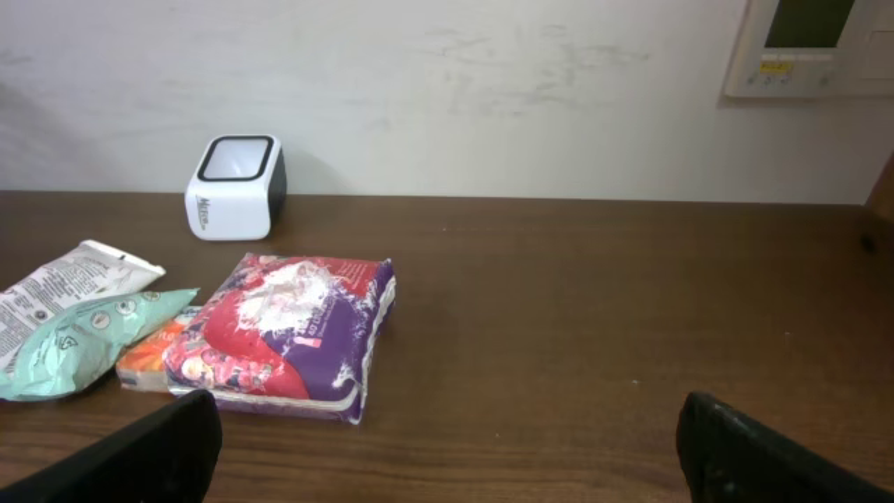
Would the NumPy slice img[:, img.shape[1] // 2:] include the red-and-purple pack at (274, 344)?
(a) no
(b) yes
a
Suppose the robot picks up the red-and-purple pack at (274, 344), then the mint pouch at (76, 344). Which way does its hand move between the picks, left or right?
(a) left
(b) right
a
